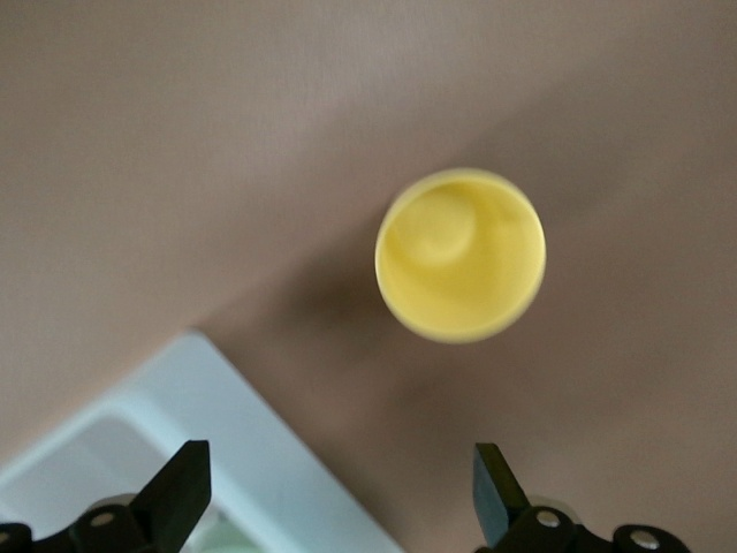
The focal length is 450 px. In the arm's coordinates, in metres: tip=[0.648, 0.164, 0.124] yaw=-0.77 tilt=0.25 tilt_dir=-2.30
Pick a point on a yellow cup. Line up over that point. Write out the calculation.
Yellow cup: pixel (458, 259)
Where the gripper would land: (353, 306)
Error right in the picture ≈ 0.067 m
Error up in the picture ≈ 0.031 m
Picture right, in the arm's axes = (cos(yaw), sin(yaw)) = (cos(-0.77), sin(-0.77)) = (0.718, -0.696)
Picture up, in the arm's axes = (-sin(yaw), cos(yaw)) = (0.696, 0.718)
Move = error right * picture right + error up * picture up = 0.067 * (0.718, -0.696) + 0.031 * (0.696, 0.718) = (0.070, -0.024) m
Target = tip + move = (0.648, 0.164) + (0.070, -0.024) = (0.718, 0.140) m
Distance to move = sqrt(0.070^2 + (-0.024)^2) = 0.074 m
Lined up before the move (within 0.02 m)? 0.074 >= 0.02, so no
